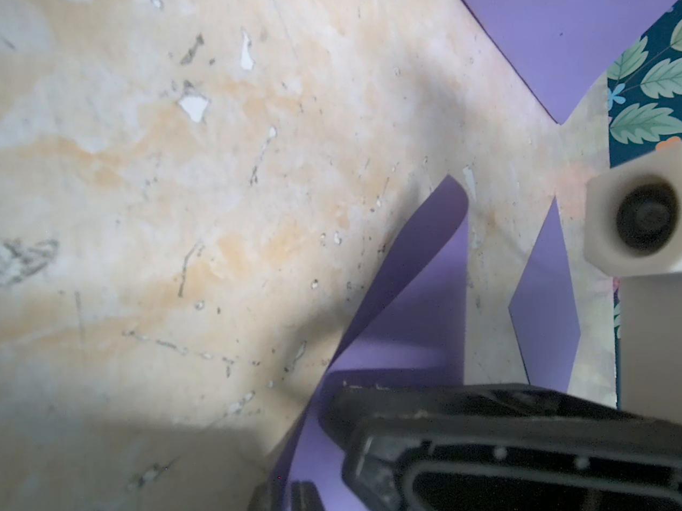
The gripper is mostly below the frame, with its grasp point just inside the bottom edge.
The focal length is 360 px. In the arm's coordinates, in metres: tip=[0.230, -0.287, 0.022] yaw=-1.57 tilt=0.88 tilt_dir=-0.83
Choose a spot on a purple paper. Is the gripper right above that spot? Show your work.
Purple paper: at (561, 23)
Where the gripper would land: (279, 492)
Offset right in the image ≈ 0.199 m
Offset up in the image ≈ 0.217 m
Image right, in the arm's axes = (cos(yaw), sin(yaw)) = (cos(-1.57), sin(-1.57)) = (0.001, -1.000)
Image up, in the arm's axes = (-sin(yaw), cos(yaw)) = (1.000, 0.001)
Move = offset right × image right + offset up × image up = 0.199 × (0.001, -1.000) + 0.217 × (1.000, 0.001) = (0.217, -0.199) m
New position = tip + move = (0.230, -0.287) + (0.217, -0.199) = (0.447, -0.486) m
Distance to move = √(0.217² + (-0.199)²) = 0.294 m
Lined up (within 0.02 m)? 0.294 ≥ 0.02, so no
